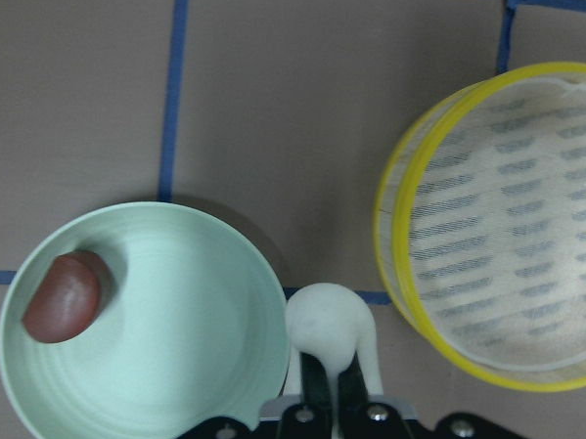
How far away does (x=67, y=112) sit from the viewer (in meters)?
0.294

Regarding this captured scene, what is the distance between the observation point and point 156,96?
29.9 centimetres

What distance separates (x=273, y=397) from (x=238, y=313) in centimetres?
5.9

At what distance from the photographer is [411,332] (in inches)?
13.22

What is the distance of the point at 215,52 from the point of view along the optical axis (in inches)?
11.84

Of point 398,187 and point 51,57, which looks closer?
point 398,187

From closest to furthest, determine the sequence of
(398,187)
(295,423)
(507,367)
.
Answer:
(295,423)
(398,187)
(507,367)

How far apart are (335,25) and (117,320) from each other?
9.76 inches

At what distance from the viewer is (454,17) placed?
1.036 ft

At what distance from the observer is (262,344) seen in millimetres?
304

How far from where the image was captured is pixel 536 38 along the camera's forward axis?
324mm

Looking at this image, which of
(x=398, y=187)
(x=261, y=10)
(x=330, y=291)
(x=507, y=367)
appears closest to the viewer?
(x=330, y=291)

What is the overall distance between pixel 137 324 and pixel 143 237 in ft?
0.203

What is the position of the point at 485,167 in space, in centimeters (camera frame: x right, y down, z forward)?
(12.9, -3.5, 30.4)

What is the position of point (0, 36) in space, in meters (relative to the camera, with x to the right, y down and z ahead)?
(-0.185, -0.116, 0.285)

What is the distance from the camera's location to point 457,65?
320 millimetres

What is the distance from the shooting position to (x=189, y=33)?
29.8 centimetres

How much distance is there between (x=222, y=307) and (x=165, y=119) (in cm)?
13.2

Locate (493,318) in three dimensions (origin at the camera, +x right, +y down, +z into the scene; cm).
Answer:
(13.3, 6.6, 30.2)

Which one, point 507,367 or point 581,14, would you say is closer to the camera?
point 507,367

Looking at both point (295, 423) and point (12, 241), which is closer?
point (295, 423)

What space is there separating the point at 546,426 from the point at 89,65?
426 mm

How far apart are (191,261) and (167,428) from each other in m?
0.116
